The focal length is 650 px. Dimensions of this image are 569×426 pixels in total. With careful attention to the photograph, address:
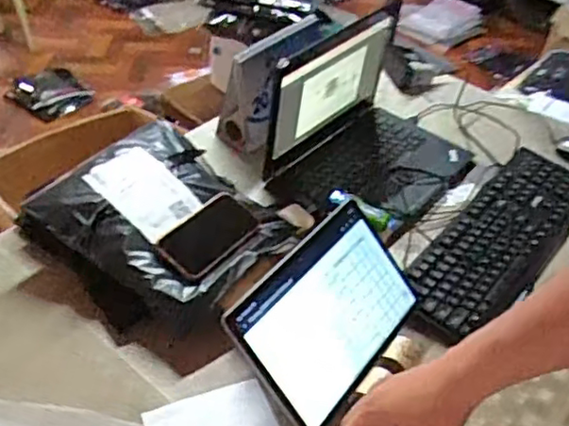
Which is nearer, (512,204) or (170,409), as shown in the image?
(170,409)

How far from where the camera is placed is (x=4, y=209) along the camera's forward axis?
1.389 m

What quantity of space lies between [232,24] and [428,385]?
1075mm

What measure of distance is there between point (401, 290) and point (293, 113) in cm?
35.8

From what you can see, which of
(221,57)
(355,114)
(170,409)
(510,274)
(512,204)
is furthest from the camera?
(221,57)

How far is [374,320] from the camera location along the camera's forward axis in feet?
2.700

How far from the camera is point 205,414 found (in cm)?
73.0

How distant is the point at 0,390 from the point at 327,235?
0.421m

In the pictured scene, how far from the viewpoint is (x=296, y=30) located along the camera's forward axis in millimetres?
1088

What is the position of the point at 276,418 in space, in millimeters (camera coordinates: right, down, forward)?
(-9, 228, 717)

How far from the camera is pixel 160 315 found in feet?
2.585

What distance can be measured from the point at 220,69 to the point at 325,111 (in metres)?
0.618

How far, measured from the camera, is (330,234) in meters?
0.790

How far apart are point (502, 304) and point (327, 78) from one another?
0.449 m

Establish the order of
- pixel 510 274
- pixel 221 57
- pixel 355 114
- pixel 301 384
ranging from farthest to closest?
pixel 221 57 > pixel 355 114 > pixel 510 274 > pixel 301 384

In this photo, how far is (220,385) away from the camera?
760 mm

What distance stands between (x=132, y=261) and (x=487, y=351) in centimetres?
47.5

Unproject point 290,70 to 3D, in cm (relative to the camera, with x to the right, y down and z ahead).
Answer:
(0.8, -21.2, 95.7)

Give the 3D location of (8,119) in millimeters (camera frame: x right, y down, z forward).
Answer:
(-1120, -382, 2623)

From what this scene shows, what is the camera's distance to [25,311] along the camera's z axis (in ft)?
2.711

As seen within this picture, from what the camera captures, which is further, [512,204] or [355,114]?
[355,114]

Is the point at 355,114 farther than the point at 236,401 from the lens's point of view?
Yes

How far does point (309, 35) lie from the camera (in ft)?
3.717
